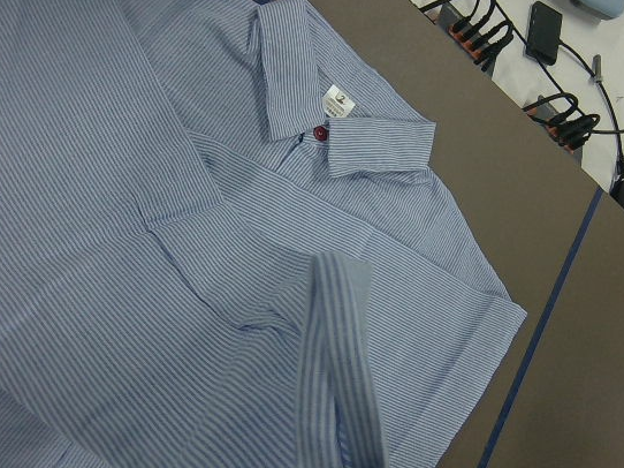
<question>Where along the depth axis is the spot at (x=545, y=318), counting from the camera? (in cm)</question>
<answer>53.8 cm</answer>
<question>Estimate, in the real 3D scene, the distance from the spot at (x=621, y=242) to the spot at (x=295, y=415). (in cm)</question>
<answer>55.5 cm</answer>
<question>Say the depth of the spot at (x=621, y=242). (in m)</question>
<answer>0.590 m</answer>
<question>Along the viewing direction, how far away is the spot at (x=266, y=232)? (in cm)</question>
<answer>41.5 cm</answer>
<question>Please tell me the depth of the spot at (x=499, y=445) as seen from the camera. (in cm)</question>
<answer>50.6 cm</answer>
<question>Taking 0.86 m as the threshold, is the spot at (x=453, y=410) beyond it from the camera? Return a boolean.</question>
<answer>false</answer>
